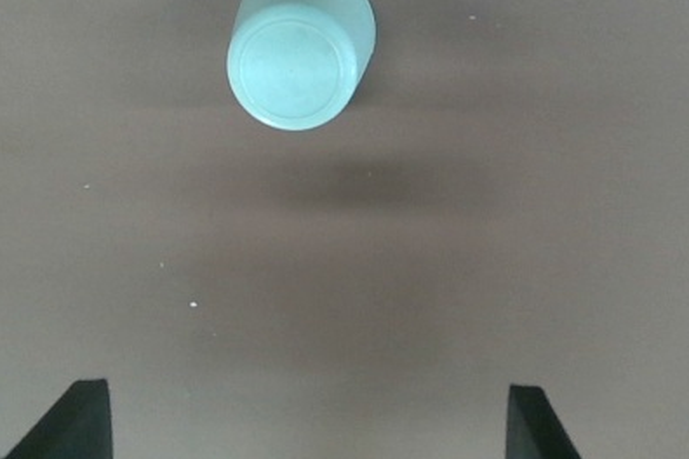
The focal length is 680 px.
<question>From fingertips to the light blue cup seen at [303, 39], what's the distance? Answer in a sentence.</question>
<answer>The light blue cup seen at [303, 39] sits 16.1cm from the gripper's fingertips.</answer>
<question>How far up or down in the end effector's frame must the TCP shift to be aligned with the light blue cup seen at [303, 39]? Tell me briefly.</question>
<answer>You'd move 9.4cm up.</answer>
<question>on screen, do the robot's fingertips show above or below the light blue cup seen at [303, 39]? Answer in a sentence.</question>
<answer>The robot's fingertips appear below the light blue cup seen at [303, 39] in the photo.</answer>
